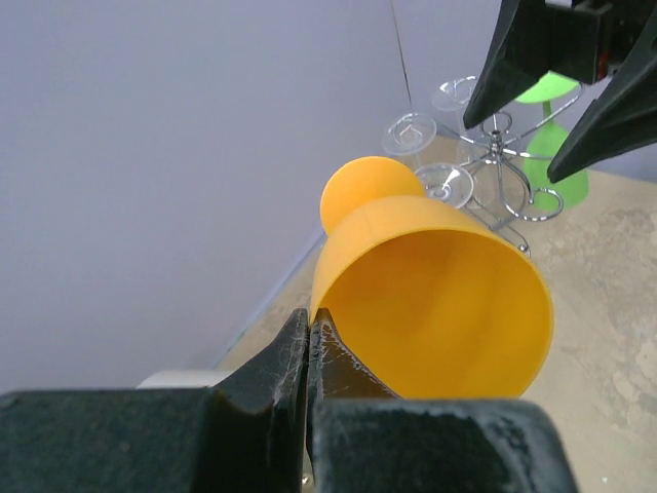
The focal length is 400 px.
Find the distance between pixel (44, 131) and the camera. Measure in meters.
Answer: around 0.473m
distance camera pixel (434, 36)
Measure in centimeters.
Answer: around 83.8cm
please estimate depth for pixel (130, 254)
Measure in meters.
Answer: around 0.601m
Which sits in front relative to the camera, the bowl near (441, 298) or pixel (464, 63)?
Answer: the bowl near (441, 298)
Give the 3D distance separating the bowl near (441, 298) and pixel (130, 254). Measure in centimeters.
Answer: around 54.5cm
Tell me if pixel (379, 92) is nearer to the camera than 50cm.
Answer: nope
